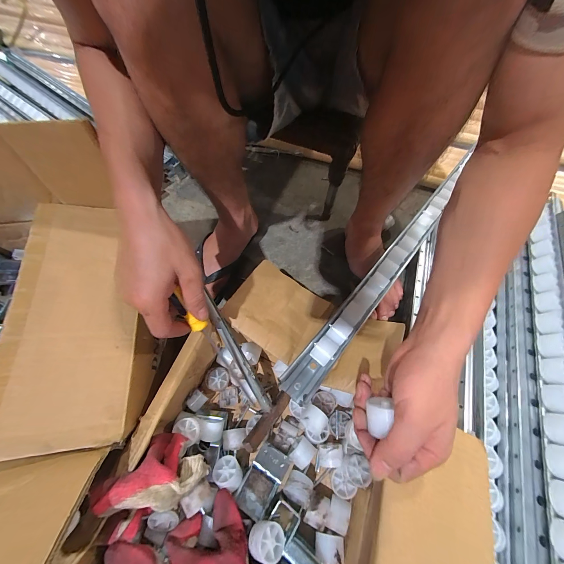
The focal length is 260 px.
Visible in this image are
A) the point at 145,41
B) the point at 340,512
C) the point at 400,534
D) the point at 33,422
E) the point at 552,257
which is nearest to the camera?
the point at 145,41

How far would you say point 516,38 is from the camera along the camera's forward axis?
18.7 cm

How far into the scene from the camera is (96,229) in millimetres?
355

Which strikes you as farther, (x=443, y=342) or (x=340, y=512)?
(x=340, y=512)

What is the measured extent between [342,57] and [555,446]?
55.4cm

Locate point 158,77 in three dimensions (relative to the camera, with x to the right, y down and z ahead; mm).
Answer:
(-108, -179, 224)

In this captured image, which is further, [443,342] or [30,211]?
[30,211]

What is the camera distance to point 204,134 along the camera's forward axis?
0.944 ft

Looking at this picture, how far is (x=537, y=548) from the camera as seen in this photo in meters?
0.27

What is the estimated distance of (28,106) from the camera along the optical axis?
28.26 inches

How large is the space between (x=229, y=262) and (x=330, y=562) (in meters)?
0.44

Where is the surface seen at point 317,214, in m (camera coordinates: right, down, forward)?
(0.086, -0.165, 0.620)

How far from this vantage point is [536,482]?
29.5 cm

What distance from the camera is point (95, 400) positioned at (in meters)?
0.28

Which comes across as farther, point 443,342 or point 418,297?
point 418,297

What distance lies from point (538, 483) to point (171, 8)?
583mm

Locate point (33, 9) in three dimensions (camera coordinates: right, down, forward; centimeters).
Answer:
(-104.5, -114.4, 107.3)

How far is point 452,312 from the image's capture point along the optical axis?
23.6 cm

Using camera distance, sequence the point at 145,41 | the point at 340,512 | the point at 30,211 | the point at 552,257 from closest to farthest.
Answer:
1. the point at 145,41
2. the point at 340,512
3. the point at 30,211
4. the point at 552,257

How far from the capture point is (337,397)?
399 millimetres

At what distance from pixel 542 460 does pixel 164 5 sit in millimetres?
579

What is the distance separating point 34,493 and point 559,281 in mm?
696
